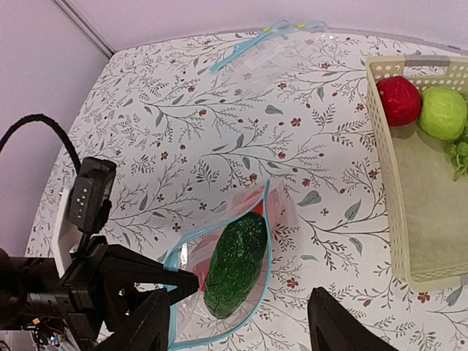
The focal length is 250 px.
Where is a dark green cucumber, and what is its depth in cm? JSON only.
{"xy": [241, 246], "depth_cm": 17.7}
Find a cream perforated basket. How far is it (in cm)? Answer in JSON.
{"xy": [426, 204], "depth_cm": 26.5}
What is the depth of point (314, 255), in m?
0.298
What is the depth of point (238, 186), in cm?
36.8
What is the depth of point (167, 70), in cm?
53.4
